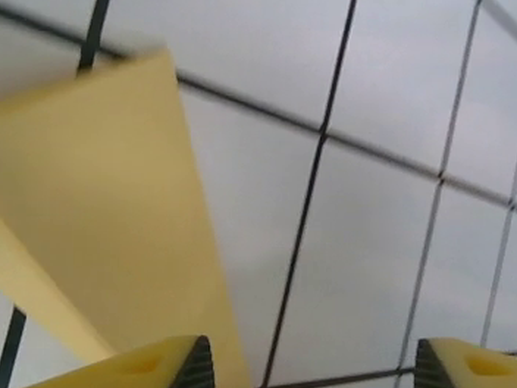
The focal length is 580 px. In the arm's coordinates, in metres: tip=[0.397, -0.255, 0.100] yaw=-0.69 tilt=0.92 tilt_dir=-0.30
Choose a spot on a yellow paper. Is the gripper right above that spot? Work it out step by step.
Yellow paper: at (62, 188)
Going straight down, the gripper lands at: (52, 252)
Gap right in the picture: about 0.004 m
Gap up in the picture: about 0.016 m
Picture right, in the arm's axes = (cos(yaw), sin(yaw)) = (cos(-0.69), sin(-0.69)) = (0.771, -0.637)
Picture up, in the arm's axes = (-sin(yaw), cos(yaw)) = (0.637, 0.771)
Move = gap right * picture right + gap up * picture up = 0.004 * (0.771, -0.637) + 0.016 * (0.637, 0.771) = (0.013, 0.010) m
New position = tip + move = (0.397, -0.255) + (0.013, 0.010) = (0.410, -0.245) m
Length of the move = sqrt(0.013^2 + 0.010^2) = 0.016 m
Lined up (within 0.02 m)? 0.016 < 0.02, so yes
